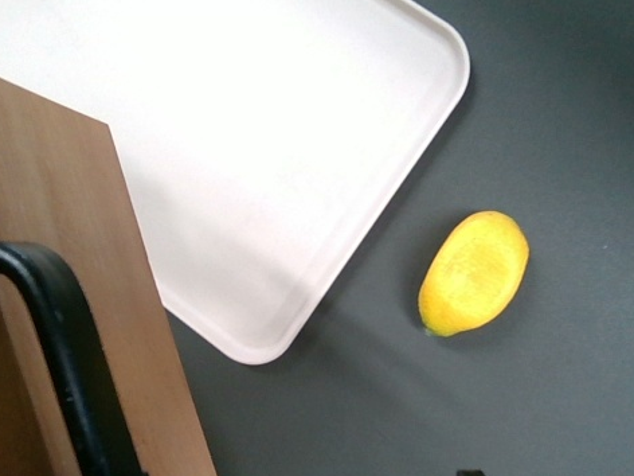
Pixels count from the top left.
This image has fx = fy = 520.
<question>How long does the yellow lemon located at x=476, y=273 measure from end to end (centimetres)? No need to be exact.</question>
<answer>9</answer>
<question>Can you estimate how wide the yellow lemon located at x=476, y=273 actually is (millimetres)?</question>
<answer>54</answer>
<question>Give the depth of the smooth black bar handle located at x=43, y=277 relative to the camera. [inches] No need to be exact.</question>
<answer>4</answer>
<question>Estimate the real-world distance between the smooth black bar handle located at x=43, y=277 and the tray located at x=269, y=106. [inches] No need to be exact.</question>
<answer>11</answer>
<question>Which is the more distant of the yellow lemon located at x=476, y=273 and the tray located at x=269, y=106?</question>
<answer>tray</answer>
